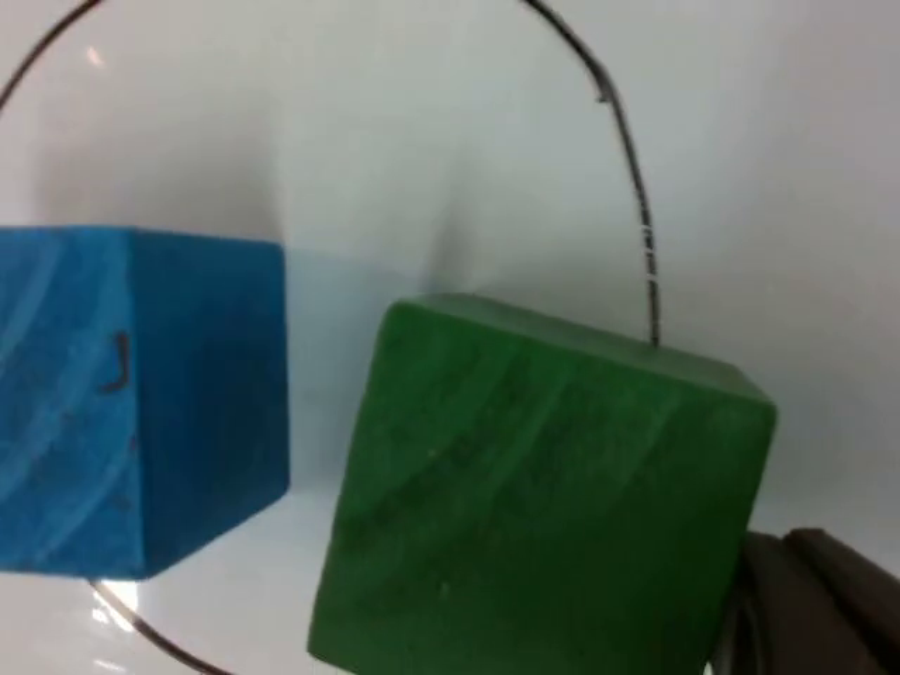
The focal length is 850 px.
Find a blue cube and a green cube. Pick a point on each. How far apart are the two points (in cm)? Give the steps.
Blue cube: pixel (145, 345), depth ≈ 11.9 cm
Green cube: pixel (551, 481), depth ≈ 10.8 cm
Offset in the image plane ≈ 5.7 cm
Depth offset = 11.9 - 10.8 = 1.1 cm
Straight-line distance = sqrt(offset in the image plane^2 + depth offset^2) = sqrt(5.7^2 + 1.1^2) = 5.8 cm
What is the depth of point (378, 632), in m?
0.11
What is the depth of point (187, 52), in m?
0.17
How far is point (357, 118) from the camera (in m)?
0.16
